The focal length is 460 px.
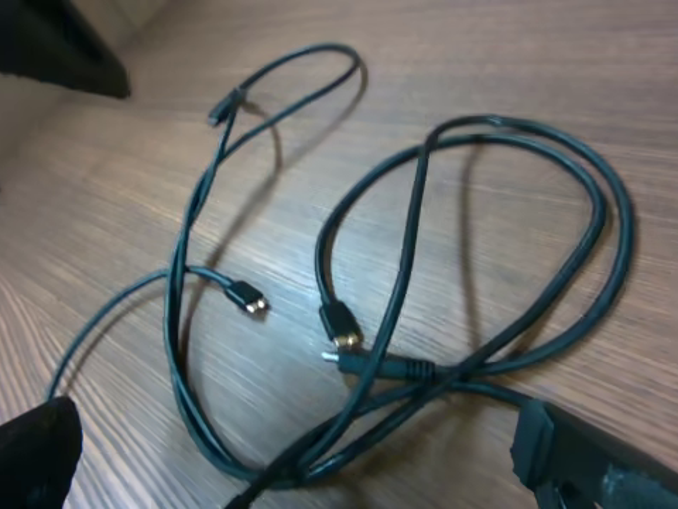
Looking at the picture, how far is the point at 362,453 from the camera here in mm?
207

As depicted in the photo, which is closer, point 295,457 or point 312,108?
point 295,457

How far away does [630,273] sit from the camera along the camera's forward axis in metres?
0.21

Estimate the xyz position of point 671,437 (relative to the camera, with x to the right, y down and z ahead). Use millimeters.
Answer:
(120, 66, 174)

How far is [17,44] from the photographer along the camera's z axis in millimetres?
121

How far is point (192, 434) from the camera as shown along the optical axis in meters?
0.24

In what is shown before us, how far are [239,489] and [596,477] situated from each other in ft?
0.61

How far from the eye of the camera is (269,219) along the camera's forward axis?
1.056 ft

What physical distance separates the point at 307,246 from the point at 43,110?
1.883 feet

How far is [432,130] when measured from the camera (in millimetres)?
307

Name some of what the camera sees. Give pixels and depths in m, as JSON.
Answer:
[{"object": "gold-tipped plug", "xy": [342, 340], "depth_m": 0.237}]

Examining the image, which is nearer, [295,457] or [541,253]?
[295,457]

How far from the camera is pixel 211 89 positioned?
1.567ft

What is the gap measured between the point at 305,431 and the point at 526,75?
26.4 centimetres

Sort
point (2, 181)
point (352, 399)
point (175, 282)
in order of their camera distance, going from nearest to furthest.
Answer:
point (352, 399) < point (175, 282) < point (2, 181)

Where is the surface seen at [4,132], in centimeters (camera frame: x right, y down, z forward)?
(-47.1, -17.3, 60.6)

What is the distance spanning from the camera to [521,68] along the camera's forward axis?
12.52 inches

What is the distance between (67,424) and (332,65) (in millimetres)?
386
